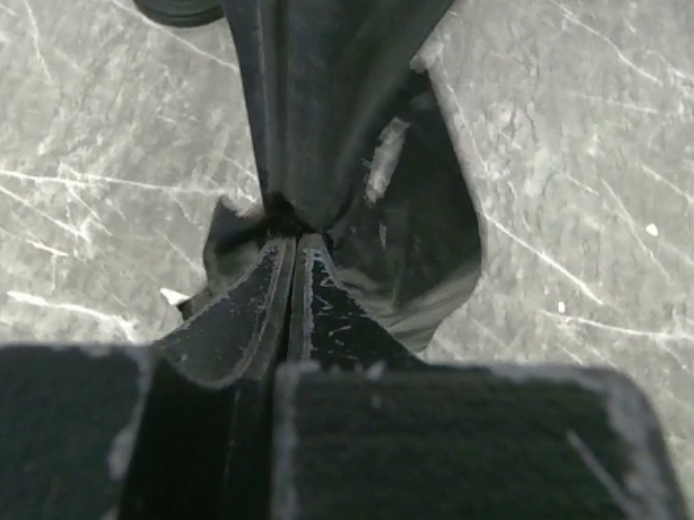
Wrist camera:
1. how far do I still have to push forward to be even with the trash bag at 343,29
20mm
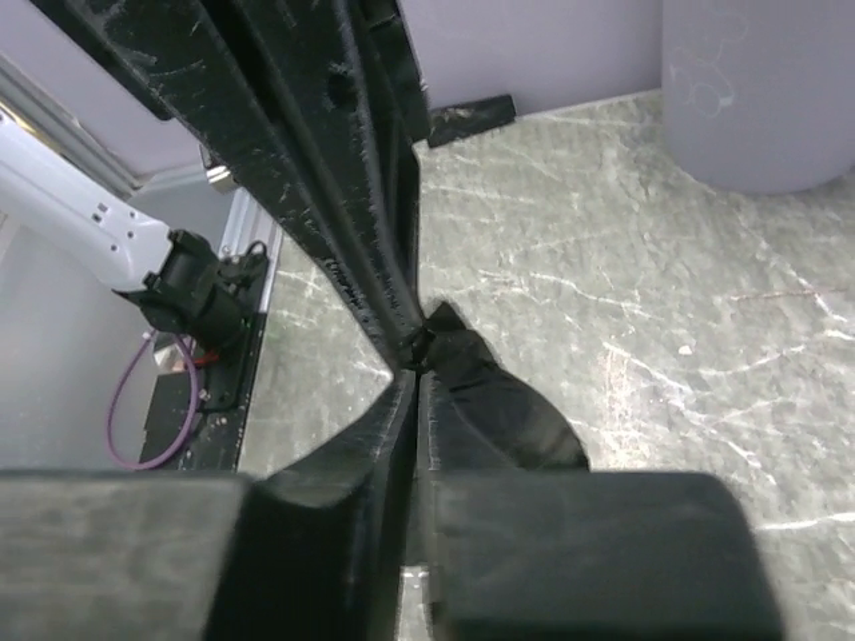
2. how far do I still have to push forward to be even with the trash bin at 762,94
320mm
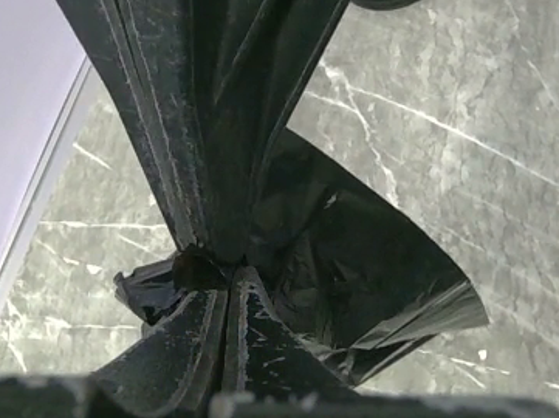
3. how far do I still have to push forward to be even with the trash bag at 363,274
17mm
